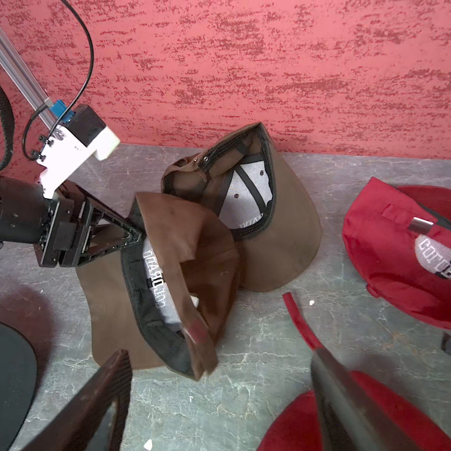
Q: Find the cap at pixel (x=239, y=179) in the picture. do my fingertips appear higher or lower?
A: lower
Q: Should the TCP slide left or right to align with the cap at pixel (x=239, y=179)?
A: right
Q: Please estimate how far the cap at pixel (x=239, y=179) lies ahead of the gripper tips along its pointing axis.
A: about 38.4 centimetres
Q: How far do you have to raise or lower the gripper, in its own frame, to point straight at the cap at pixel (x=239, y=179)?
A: down: 5.6 centimetres
